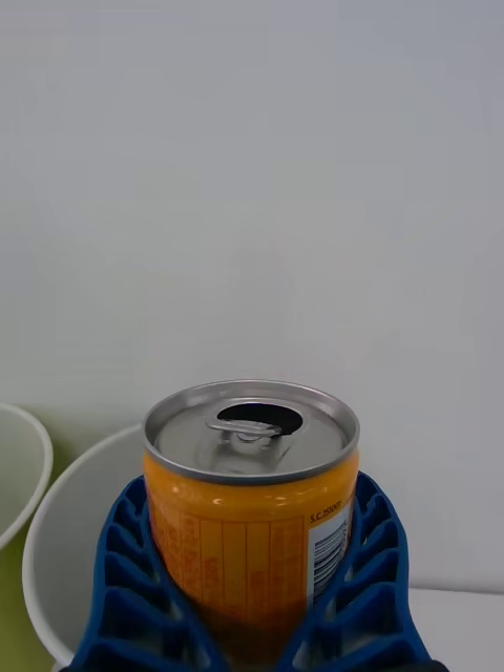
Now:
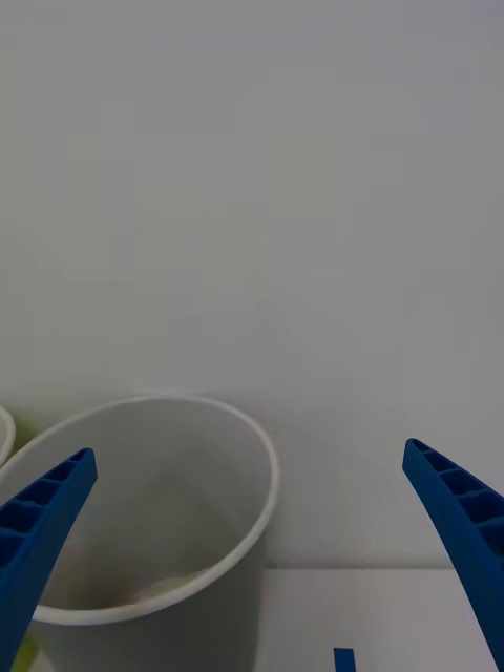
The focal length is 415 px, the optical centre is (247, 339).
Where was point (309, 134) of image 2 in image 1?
[415, 186]
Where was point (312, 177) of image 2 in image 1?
[409, 231]
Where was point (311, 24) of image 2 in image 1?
[441, 67]
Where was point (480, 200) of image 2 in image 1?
out of view
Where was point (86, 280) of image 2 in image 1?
[146, 309]
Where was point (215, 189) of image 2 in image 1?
[302, 232]
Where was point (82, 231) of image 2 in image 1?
[148, 259]
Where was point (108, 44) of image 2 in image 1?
[206, 62]
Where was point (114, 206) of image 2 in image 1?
[188, 237]
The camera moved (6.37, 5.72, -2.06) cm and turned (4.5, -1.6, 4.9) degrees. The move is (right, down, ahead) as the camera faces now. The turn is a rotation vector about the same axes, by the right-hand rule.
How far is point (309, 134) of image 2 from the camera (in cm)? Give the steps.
Match in image 1: (415, 186)
Lens distortion: small
Without the rotation = (415, 186) rotated by (-4.5, 1.6, -4.9) degrees = (412, 207)
Disparity in x = 412 - 309 = 103 px
Pixels from centre = 412 - 247 = 165 px
Depth = (focal length × move right - pixels from centre × move ahead) / disparity = (415 × 6.37 - 165 × (-2.06)) / 103 = (2643.55 - (-339.9)) / 103 = 2983.45 / 103 = 29.0 cm
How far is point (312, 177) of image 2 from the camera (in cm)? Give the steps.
Match in image 1: (409, 231)
Lens distortion: small
Without the rotation = (409, 231) rotated by (-4.5, 1.6, -4.9) degrees = (411, 250)
Disparity in x = 411 - 312 = 99 px
Pixels from centre = 411 - 247 = 164 px
Depth = (focal length × move right - pixels from centre × move ahead) / disparity = (415 × 6.37 - 164 × (-2.06)) / 99 = (2643.55 - (-337.84)) / 99 = 2981.39 / 99 = 30.1 cm
